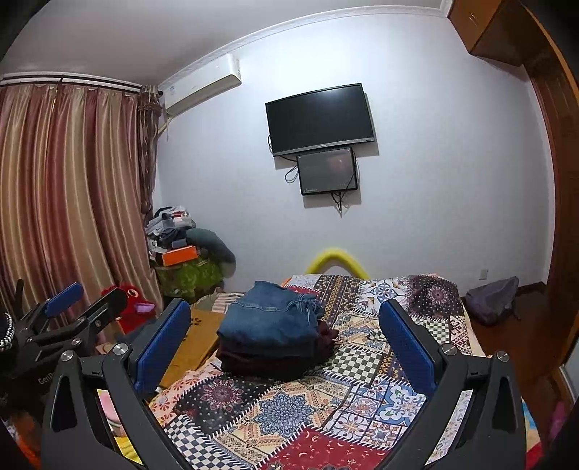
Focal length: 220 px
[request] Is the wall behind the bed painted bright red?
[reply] No, it is not.
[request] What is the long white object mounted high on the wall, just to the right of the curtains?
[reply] An air conditioner unit
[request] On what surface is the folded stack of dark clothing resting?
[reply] The clothing is resting on a bed covered with a colourful patchwork-patterned spread.
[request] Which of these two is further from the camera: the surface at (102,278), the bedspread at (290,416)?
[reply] The surface at (102,278).
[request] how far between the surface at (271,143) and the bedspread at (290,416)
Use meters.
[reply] 1.56 m.
